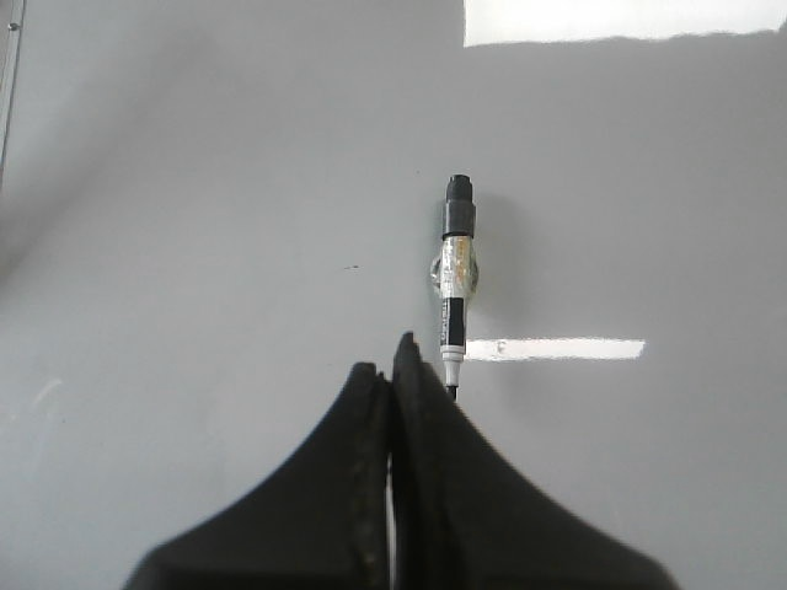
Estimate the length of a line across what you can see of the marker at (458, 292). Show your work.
Actual size ≈ 12.8 cm
Endpoints: (458, 175), (458, 385)
Apparent size = 385 - 175 = 210 px
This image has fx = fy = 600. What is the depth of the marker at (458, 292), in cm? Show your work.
Distance from the camera = focal length * actual size / apparent size = 600 * 12.8 / 210 = 36.6 cm
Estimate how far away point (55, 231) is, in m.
0.383
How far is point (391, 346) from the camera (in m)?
0.372
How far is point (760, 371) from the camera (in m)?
0.367
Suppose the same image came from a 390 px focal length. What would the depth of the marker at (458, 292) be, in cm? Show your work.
Distance from the camera = focal length * actual size / apparent size = 390 * 12.8 / 210 = 23.8 cm
